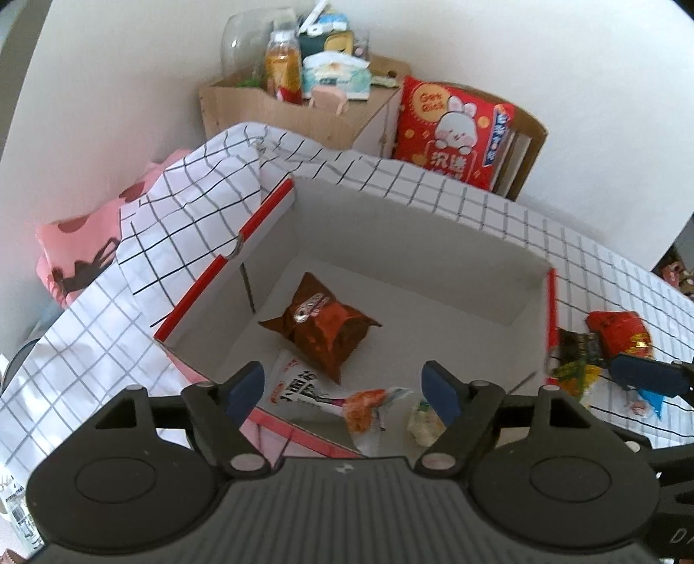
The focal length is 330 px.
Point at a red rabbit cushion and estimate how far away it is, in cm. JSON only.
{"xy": [451, 132], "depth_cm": 84.6}
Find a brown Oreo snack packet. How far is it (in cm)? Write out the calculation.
Location: (326, 329)
Endpoints: (301, 350), (338, 300)
Apparent size = √((338 − 301)² + (350 − 300)²) = 62 px
Actual size ≈ 5.5 cm
Distance from the camera = focal length × actual size / apparent size = 330 × 5.5 / 62 = 29.3 cm
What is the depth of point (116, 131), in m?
0.404
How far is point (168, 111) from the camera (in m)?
0.492
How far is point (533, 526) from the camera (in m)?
0.036
